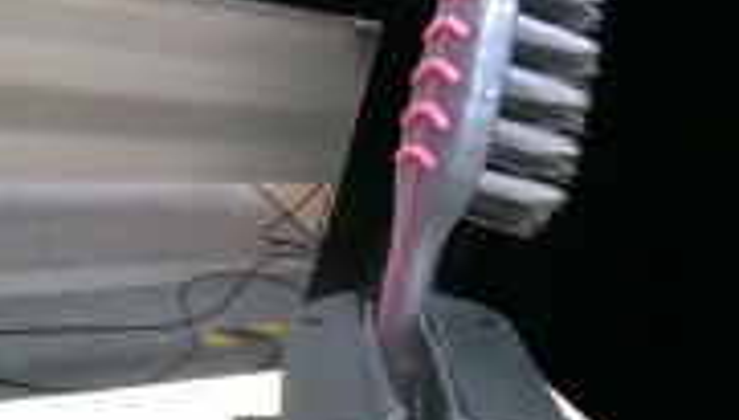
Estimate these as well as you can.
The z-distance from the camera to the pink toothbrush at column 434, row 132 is 9.6 cm.
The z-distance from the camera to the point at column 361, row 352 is 9.5 cm.
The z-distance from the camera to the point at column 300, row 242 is 219.8 cm.
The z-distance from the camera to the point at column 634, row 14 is 139.2 cm.
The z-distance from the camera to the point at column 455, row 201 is 9.6 cm.
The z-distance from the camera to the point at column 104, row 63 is 149.6 cm.
